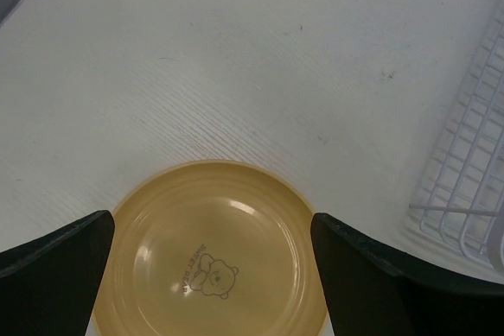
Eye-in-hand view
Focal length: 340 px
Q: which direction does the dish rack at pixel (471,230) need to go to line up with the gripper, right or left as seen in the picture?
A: Left
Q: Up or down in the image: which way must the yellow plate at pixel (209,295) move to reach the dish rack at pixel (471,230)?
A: Up
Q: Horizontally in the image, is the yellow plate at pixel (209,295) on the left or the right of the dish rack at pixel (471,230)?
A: Left
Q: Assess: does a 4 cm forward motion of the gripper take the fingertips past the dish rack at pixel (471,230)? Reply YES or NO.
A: NO
